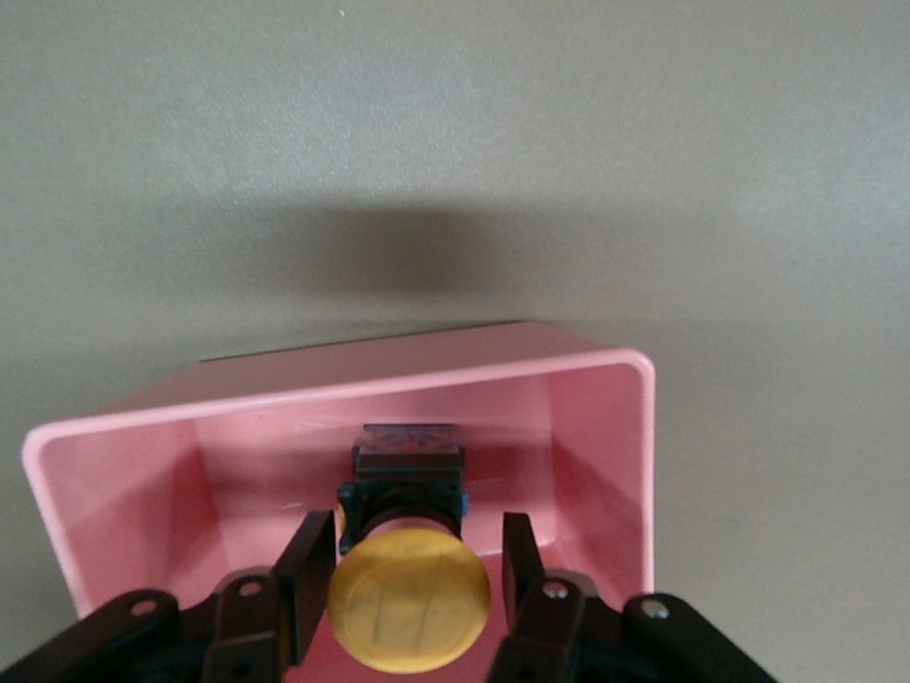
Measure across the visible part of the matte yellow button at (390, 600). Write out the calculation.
Actual size ~ 3.7 cm
Opposite edges: (329, 600), (488, 600)
Size in pixels = 488 - 329 = 159 px
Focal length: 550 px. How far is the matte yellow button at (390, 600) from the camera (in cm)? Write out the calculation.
Distance from the camera = focal length * actual size / size in pixels = 550 * 3.7 / 159 = 12.8 cm
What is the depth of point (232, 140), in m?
0.171
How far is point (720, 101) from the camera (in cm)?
18.7
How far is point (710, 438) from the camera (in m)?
0.220
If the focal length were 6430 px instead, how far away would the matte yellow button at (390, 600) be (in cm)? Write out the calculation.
Distance from the camera = focal length * actual size / size in pixels = 6430 * 3.7 / 159 = 149.6 cm
